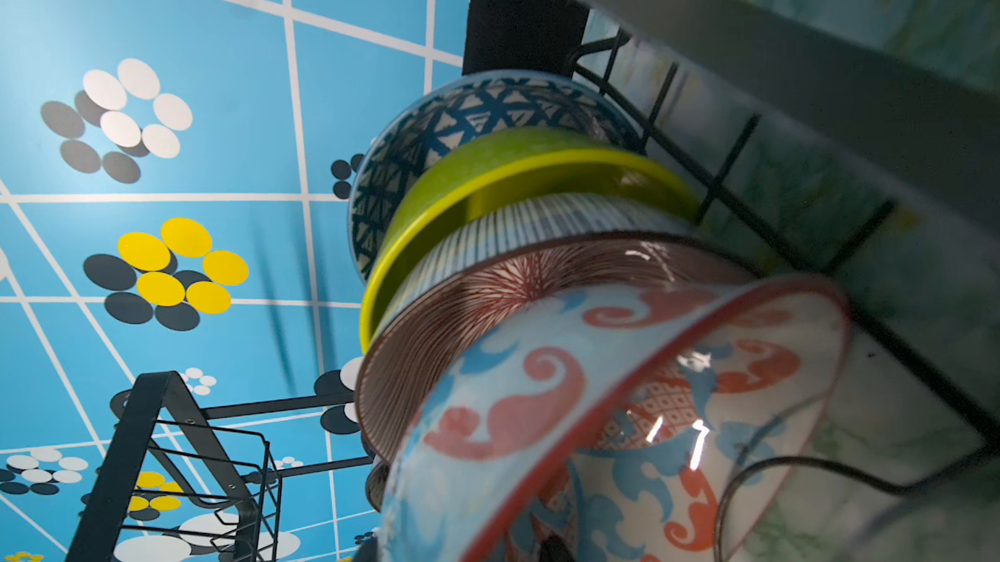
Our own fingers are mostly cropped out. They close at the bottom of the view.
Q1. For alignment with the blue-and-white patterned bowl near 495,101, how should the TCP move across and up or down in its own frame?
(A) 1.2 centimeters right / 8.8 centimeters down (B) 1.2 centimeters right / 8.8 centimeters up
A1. B

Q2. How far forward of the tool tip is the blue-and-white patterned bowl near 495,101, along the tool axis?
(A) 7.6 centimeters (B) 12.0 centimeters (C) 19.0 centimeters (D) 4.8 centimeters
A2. A

